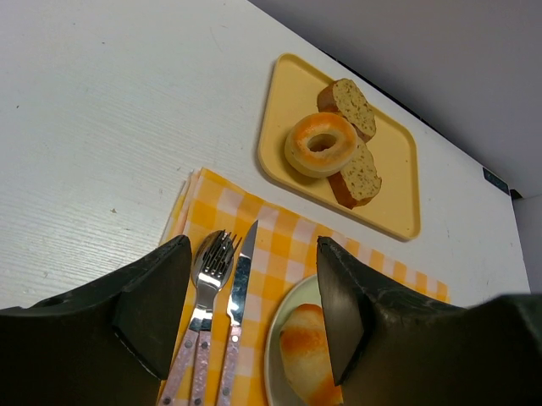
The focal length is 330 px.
**What is the depth value of pixel (52, 57)? Tell me briefly.**
Around 327 mm.

**Quick one: pixel (111, 133) nearer the lens than pixel (427, 31)? Reply YES or NO.**
YES

**I want to know how far pixel (74, 265) is from pixel (270, 46). Answer in a sentence.**
I get 406 mm.

**Quick check: how far is pixel (427, 31) from pixel (319, 33)? Tell me briefly.**
Looks like 174 mm.

